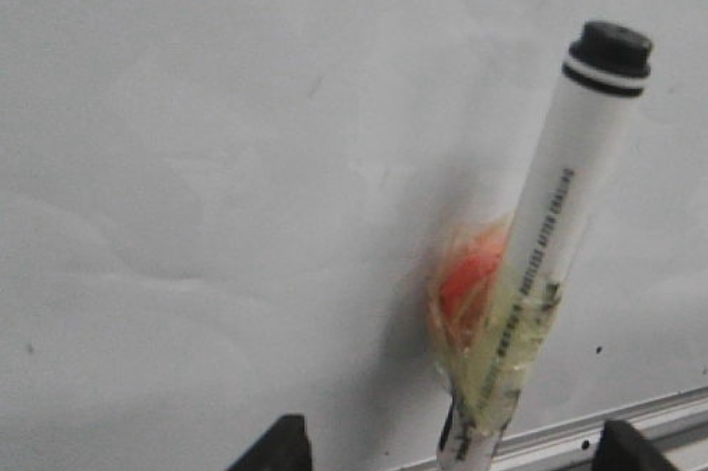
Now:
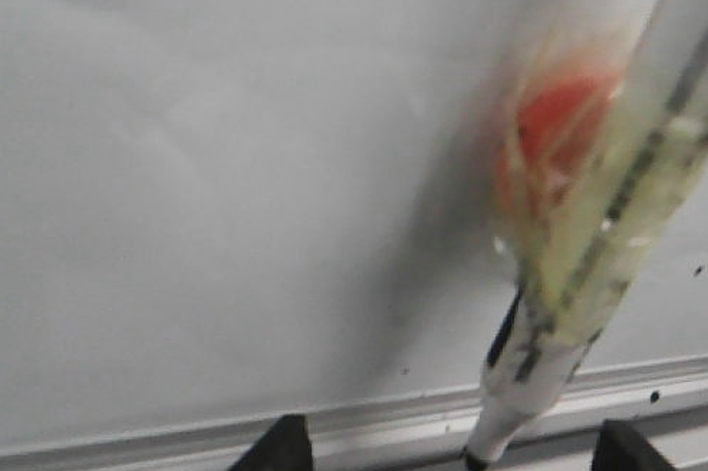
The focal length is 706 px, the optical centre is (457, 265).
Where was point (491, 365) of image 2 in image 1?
[441, 449]
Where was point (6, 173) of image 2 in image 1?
[128, 376]
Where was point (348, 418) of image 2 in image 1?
out of view
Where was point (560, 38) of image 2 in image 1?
[459, 238]
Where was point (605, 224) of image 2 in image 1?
[497, 358]
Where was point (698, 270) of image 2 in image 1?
[599, 349]
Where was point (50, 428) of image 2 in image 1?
out of view
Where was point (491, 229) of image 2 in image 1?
[432, 357]
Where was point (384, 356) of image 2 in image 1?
[369, 445]
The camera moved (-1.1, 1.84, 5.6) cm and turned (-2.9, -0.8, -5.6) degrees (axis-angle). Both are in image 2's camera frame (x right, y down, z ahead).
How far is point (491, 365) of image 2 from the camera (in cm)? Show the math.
Same point in image 1: (441, 449)
Lens distortion: small
With the camera's turn undone = (441, 449) rotated by (2.9, 0.8, 5.6) degrees = (435, 409)
Disparity in x = 435 - 491 = -56 px
Pixels from centre = 435 - 457 = -22 px
Depth = (focal length × move right - pixels from centre × move ahead) / disparity = (706 × (-1.1) - (-22) × 5.6) / (-56) = (-776.6 - (-123.2)) / (-56) = -653.4 / (-56) = 11.7 cm
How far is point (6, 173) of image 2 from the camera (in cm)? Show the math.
Same point in image 1: (128, 376)
Lens distortion: small
With the camera's turn undone = (128, 376) rotated by (2.9, 0.8, 5.6) degrees = (134, 307)
Disparity in y = 307 - 173 = 134 px
Pixels from centre = 307 - 265 = 42 px
Depth = (focal length × move down - pixels from centre × move ahead) / disparity = (706 × 1.84 - 42 × 5.6) / 134 = (1299.04 - 235.2) / 134 = 1063.84 / 134 = 7.9 cm
